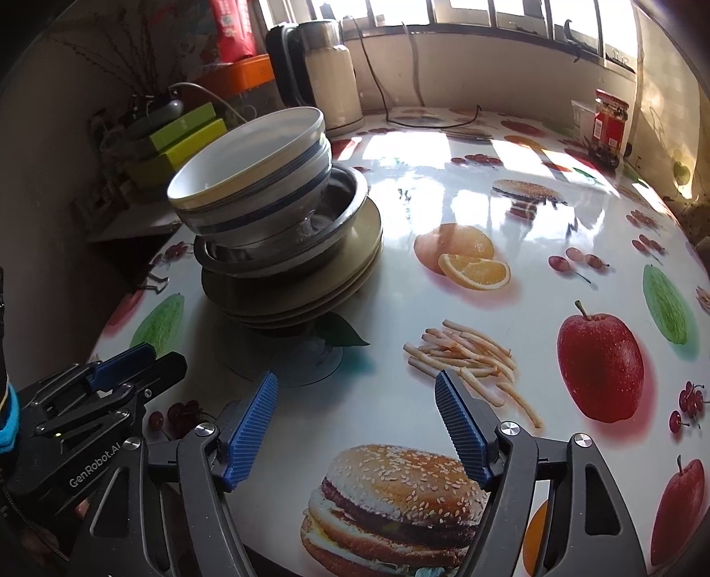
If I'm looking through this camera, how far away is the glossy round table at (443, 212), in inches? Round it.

Estimated at 9 in.

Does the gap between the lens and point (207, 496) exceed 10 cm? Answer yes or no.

no

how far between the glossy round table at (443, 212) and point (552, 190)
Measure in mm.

~154 mm

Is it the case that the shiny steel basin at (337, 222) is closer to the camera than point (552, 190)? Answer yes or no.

yes

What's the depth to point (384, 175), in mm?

That's 295 mm.

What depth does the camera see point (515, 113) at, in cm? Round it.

Close to 44 cm.

